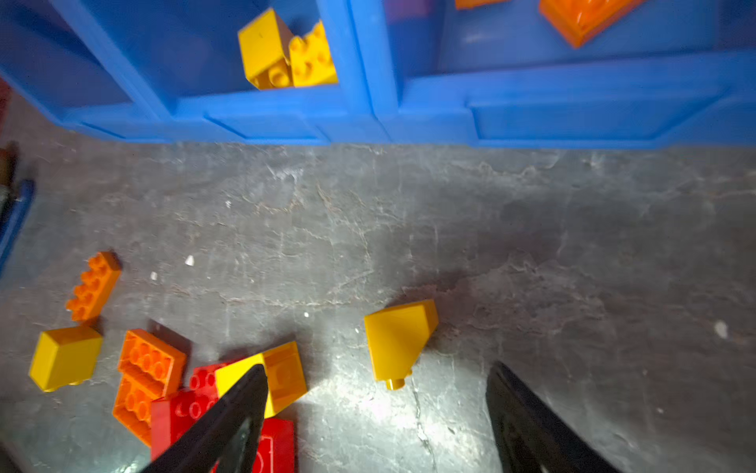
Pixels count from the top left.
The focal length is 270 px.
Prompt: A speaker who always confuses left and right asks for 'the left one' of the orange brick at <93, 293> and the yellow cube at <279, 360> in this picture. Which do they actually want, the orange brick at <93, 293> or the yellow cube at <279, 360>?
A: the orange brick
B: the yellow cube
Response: B

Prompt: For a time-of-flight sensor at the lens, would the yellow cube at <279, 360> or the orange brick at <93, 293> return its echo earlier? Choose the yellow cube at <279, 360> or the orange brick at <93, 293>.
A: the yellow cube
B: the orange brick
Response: A

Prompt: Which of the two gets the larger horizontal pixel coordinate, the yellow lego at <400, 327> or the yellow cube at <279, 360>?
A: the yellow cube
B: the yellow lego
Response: B

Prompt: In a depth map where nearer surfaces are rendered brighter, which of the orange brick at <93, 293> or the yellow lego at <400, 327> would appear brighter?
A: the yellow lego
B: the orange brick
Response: A

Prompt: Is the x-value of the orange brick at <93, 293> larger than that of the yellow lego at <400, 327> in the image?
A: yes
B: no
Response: B

